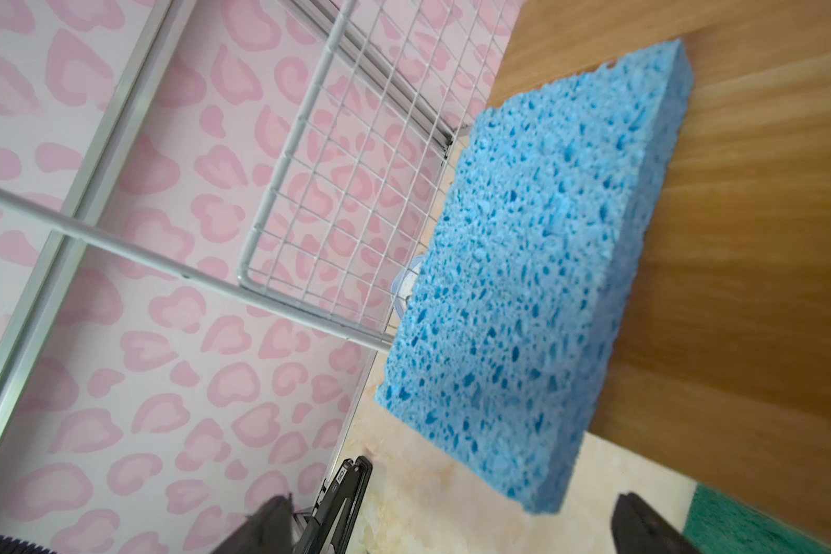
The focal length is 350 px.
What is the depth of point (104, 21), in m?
0.389
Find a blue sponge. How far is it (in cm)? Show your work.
Position in the image: (511, 322)
Endpoints: (463, 463), (604, 65)
Size in pixels = √((604 − 463)² + (463 − 65)²) = 422 px
Real size ≈ 12.0 cm
Depth = focal length × real size / size in pixels = 350 × 12.0 / 422 = 10.0 cm
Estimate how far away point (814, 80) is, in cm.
8.1
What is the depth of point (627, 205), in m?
0.089
